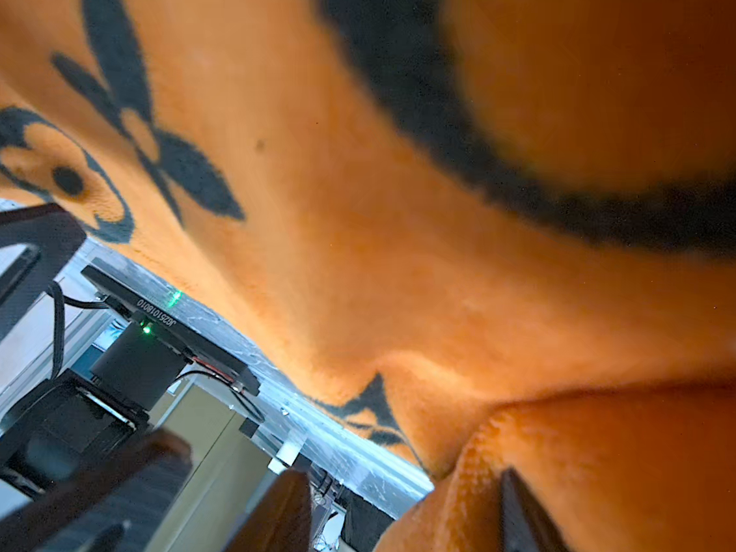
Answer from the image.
**Question:** Which way in the onboard image, up or down, gets the tool pointing at the fabric at (144, 26)?
(A) down (B) up
**Answer:** B

**Question:** Distance the end effector must still advance to draw level with the fabric at (144, 26)?
**Answer:** 11 mm

**Question:** Which way should the end effector shift to line up with the fabric at (144, 26), left or right?
(A) right (B) left
**Answer:** B

